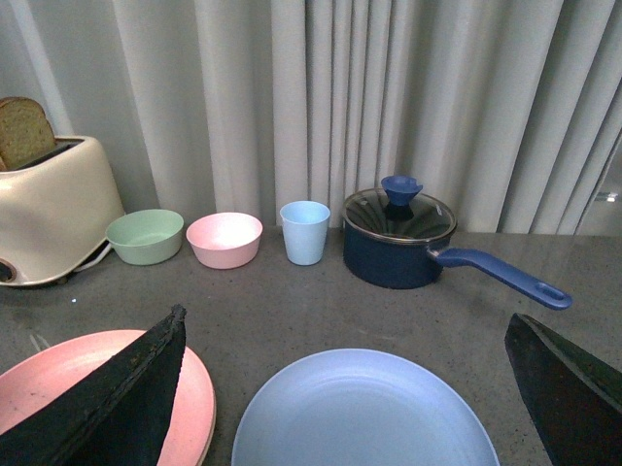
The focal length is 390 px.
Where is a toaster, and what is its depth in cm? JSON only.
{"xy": [59, 201], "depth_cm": 53.4}
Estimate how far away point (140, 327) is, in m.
0.483
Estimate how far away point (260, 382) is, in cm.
41.7
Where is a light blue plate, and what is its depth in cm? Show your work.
Location: (342, 407)
Opposite edges: (247, 407), (469, 407)
Apparent size = 469 - 247 = 222 px
Actual size ≈ 20.9 cm
Distance = focal length × actual size / apparent size = 390 × 20.9 / 222 = 36.7 cm
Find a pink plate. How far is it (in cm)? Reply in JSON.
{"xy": [29, 385], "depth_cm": 37.7}
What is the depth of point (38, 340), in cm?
46.2
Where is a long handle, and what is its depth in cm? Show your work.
Location: (540, 291)
Opposite edges: (441, 250), (571, 301)
Apparent size = √((571 - 441)² + (301 - 250)²) = 140 px
Actual size ≈ 16.0 cm
Distance = focal length × actual size / apparent size = 390 × 16.0 / 140 = 44.6 cm
